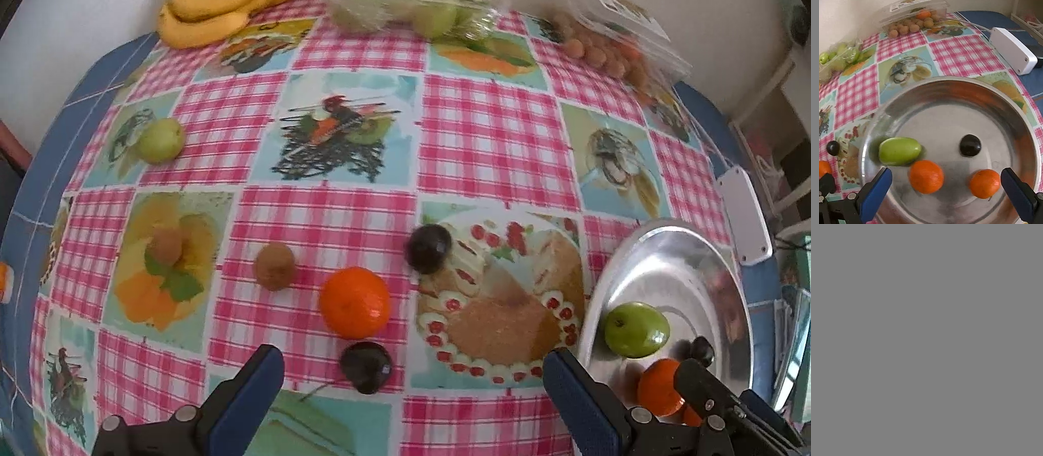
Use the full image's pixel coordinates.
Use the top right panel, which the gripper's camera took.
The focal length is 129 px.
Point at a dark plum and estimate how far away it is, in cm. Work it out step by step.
Position in the image: (970, 145)
Opposite edges: (970, 134), (970, 157)
Apparent size = 157 - 134 = 23 px
Physical size ≈ 2.8 cm
Depth = focal length × physical size / apparent size = 129 × 2.8 / 23 = 15.7 cm
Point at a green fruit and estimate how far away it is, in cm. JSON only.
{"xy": [898, 151], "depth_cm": 14.2}
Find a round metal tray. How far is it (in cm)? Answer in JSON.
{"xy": [987, 97], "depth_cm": 16.4}
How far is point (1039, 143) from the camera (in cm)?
16.2
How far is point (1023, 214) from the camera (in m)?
0.060
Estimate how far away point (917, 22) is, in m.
0.249
